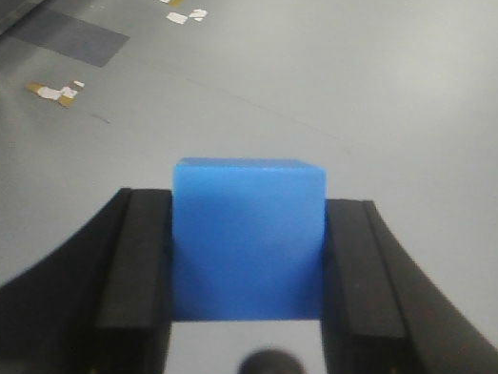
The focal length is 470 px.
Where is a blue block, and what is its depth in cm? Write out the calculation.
Pixel: (249, 216)
Endpoints: (173, 239), (323, 241)
Size in pixels = √((323 - 173)² + (241 - 239)²) = 150 px
True size ≈ 3.7 cm
Distance from the camera = focal length × true size / size in pixels = 470 × 3.7 / 150 = 11.6 cm
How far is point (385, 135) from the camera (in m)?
1.401
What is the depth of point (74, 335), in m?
0.074
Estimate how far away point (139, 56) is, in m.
1.488
